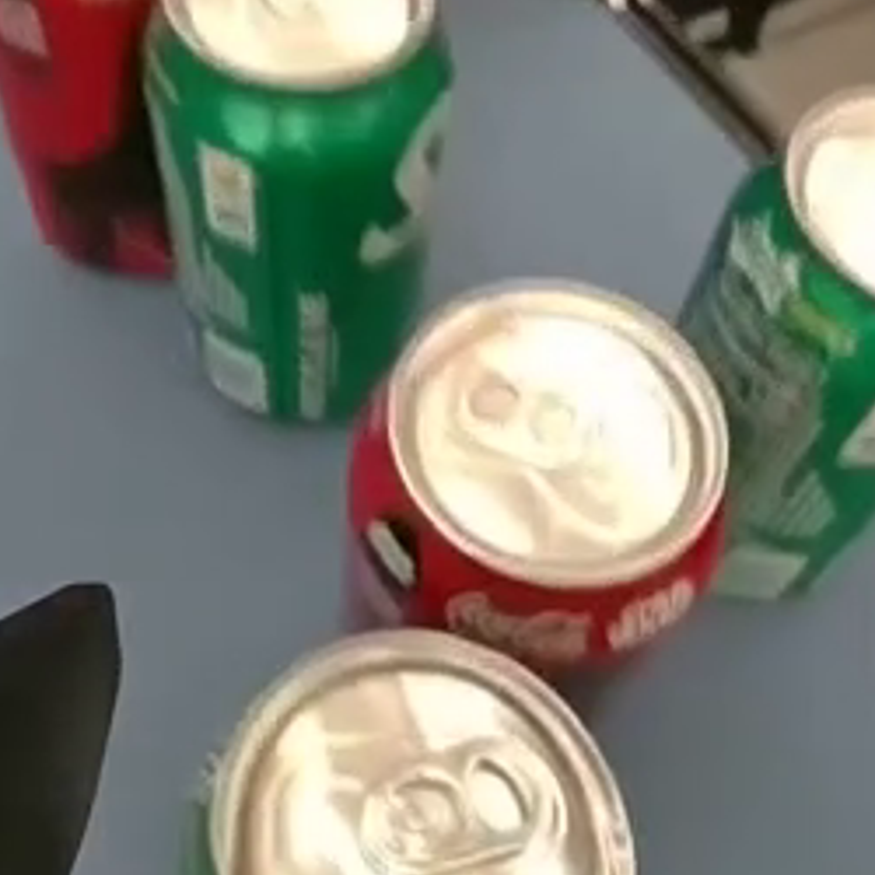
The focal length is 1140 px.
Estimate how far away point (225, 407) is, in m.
0.317
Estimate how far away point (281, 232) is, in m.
0.245
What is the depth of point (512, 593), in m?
0.171
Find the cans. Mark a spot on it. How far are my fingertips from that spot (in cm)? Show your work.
Where the fingertips would meet: pixel (504, 635), depth ≈ 11.0 cm
Cans: pixel (547, 516), depth ≈ 17.3 cm
Forward = object depth − fingertip depth = 17.3 − 11.0 = 6.3 cm
Right of the fingertips ≈ 1.3 cm
Down from the fingertips ≈ -0.7 cm
Straight-line distance = √(forward² + right² + down²) = √(6.3² + 1.3² + (-0.7)²) = 6.5 cm
